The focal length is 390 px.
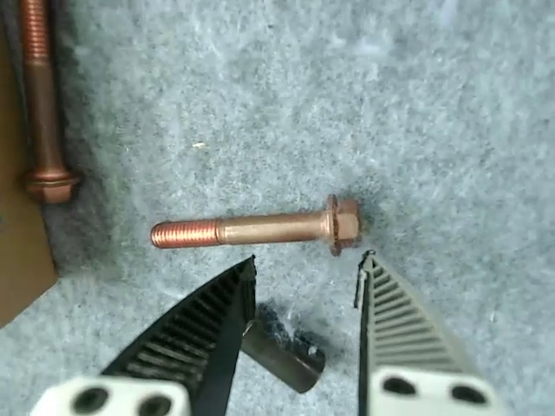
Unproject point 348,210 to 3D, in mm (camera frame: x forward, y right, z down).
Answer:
(126, 23, 1)

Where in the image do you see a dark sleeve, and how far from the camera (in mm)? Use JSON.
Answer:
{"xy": [282, 355], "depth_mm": 143}

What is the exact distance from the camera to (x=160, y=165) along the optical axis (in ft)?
0.450

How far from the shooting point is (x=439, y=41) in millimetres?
110

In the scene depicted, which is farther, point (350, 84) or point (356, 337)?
point (356, 337)

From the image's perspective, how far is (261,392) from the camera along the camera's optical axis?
17.1 cm

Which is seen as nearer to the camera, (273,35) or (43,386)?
(273,35)

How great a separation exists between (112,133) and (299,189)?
6.7 cm

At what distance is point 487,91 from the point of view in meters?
0.114

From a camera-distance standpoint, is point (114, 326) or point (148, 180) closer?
point (148, 180)

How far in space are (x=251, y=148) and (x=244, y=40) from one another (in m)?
0.033

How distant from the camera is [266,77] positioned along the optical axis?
0.121 meters

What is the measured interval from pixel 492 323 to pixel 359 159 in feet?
0.257

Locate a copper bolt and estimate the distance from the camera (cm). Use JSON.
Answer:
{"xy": [261, 230], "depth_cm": 13.5}

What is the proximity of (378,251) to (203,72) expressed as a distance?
0.084 meters

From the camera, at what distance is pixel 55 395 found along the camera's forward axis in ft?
0.236

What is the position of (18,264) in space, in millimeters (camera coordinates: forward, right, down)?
(140, -92, 20)

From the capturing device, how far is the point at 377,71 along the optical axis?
0.115 meters

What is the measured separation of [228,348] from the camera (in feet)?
0.334
